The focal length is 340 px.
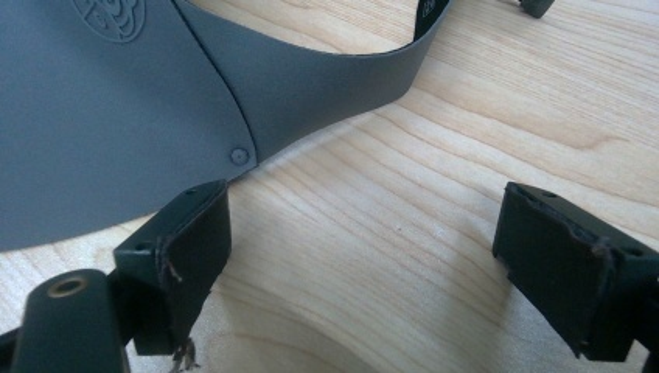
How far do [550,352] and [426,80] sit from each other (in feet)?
0.33

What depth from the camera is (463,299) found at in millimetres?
97

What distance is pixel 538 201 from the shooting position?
7.6 cm

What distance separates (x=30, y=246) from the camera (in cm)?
10.9

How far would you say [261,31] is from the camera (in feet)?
0.49

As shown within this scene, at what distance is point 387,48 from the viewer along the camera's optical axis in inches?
5.66

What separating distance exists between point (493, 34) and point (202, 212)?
143mm

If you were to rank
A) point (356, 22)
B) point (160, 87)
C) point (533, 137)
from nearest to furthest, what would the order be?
point (160, 87) < point (533, 137) < point (356, 22)

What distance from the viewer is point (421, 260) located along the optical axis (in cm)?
10.2

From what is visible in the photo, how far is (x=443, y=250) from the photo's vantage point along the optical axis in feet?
0.34

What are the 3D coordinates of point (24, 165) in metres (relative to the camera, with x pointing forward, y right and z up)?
(0.106, -0.096, 0.007)

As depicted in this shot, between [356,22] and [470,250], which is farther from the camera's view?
[356,22]

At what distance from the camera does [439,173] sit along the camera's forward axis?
115mm

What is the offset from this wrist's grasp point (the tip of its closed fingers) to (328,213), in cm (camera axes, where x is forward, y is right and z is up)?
(-0.4, -0.9, -0.2)

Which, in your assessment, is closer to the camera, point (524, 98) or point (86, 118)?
point (86, 118)

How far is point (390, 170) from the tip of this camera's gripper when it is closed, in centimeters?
1.8

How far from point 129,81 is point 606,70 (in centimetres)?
17.6

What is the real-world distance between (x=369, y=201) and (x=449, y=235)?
2.7cm

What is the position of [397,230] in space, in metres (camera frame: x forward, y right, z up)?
(0.106, 0.021, -0.014)

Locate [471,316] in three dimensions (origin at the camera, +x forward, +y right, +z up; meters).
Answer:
(0.095, 0.040, -0.037)

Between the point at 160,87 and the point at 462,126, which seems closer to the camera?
the point at 160,87

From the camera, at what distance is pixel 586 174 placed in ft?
0.38

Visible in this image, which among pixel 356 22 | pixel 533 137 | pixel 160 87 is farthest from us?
pixel 356 22

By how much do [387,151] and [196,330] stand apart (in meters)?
0.08

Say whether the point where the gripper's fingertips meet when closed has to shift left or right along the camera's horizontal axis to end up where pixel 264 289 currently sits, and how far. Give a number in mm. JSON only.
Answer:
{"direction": "left", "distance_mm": 27}

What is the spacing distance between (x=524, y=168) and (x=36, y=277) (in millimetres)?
163

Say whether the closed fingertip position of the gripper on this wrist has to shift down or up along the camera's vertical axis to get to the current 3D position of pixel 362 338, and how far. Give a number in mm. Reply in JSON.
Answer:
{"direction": "down", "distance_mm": 35}
